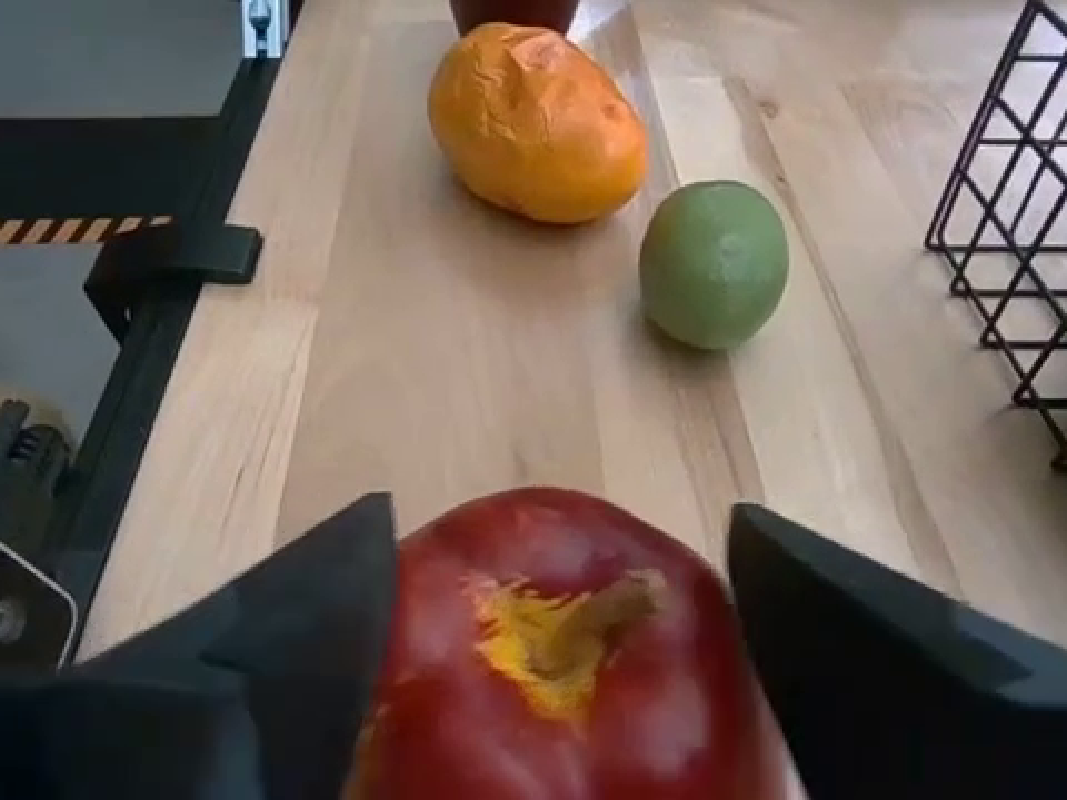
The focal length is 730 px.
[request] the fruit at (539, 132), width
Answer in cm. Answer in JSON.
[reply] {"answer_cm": 8.5}
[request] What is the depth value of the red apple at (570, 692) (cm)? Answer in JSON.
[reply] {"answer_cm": 9.2}
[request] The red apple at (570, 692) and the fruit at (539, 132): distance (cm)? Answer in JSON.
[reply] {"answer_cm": 20.1}
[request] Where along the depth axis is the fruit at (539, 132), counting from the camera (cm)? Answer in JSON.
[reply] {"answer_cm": 24.6}
